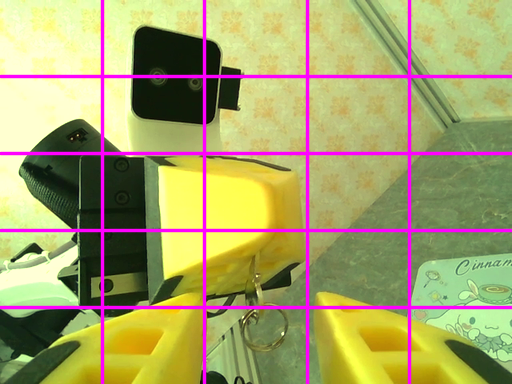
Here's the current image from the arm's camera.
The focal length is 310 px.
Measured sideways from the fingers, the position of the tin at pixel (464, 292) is 23 centimeters to the right.
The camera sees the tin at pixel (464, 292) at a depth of 34 centimeters.
